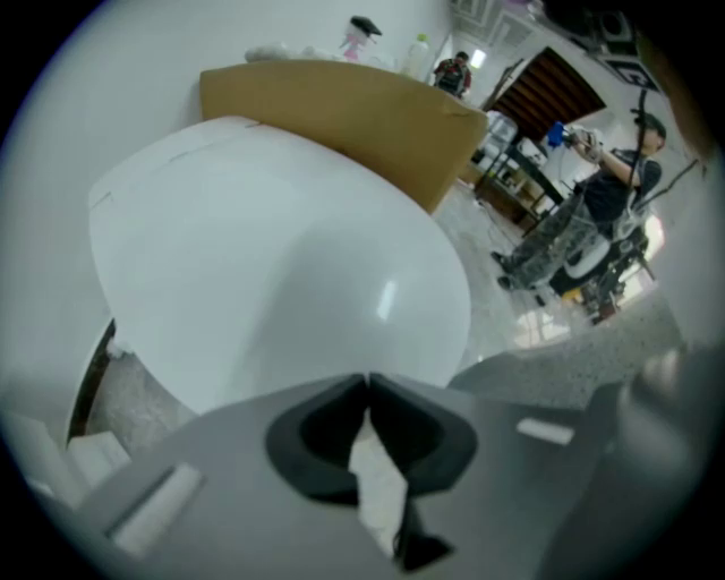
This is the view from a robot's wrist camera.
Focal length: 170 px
From where the picture was taken, the point at [503, 287] is about 1.096 meters away.
As the crow flies, the point at [503, 287] to the point at [506, 242] is 0.867 meters.
The camera depth at the point at [355, 131] is 0.262 meters.
From the lens, the point at [477, 357] is about 0.732 meters away.
The camera is separated from the point at [323, 143] by 0.292 meters.
The point at [502, 313] sits 0.950 meters from the camera.
The camera sees the point at [506, 242] at a depth of 1.552 meters.
